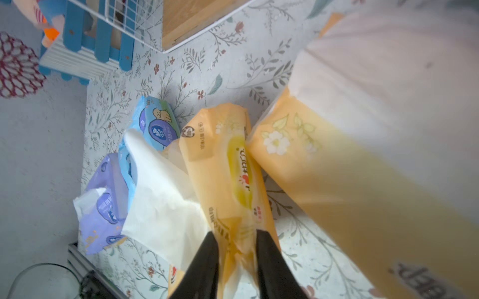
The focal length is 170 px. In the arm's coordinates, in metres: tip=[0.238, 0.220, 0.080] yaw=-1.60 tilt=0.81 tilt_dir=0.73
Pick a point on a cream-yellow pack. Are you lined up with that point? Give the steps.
Cream-yellow pack: at (365, 140)
Spot straight below the gripper: (238, 241)
Offset right in the image ≈ 0.061 m
Offset up in the image ≈ 0.051 m
Image right, in the arm's axes = (cos(yaw), sin(yaw)) = (cos(-1.60), sin(-1.60)) = (-0.029, -1.000)
Image up, in the arm's axes = (-sin(yaw), cos(yaw)) = (1.000, -0.029)
Move = offset right × image right + offset up × image up = 0.061 × (-0.029, -1.000) + 0.051 × (1.000, -0.029) = (0.049, -0.062) m
Goal = tip + move = (0.238, 0.220) + (0.049, -0.062) = (0.287, 0.158) m
Distance to move = √(0.049² + (-0.062)²) = 0.079 m
Lined up (within 0.02 m)? 0.079 ≥ 0.02, so no
